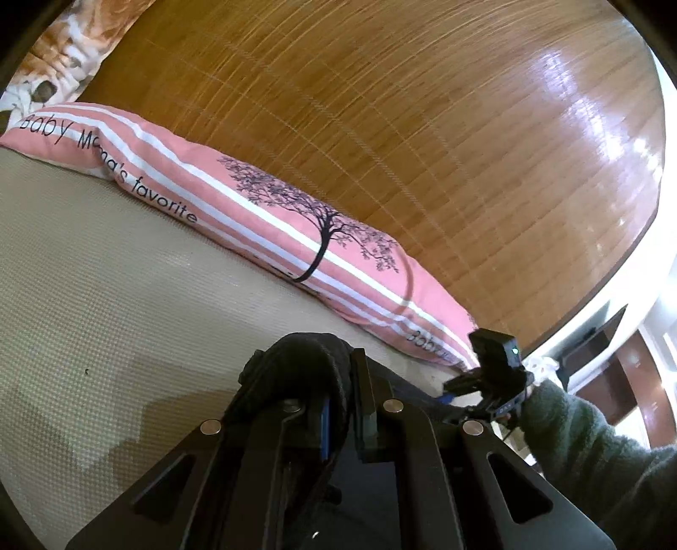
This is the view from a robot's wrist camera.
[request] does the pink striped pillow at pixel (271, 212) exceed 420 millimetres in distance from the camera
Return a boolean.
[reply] False
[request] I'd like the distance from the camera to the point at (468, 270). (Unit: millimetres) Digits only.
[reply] 576
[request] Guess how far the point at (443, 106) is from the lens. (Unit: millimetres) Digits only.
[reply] 315
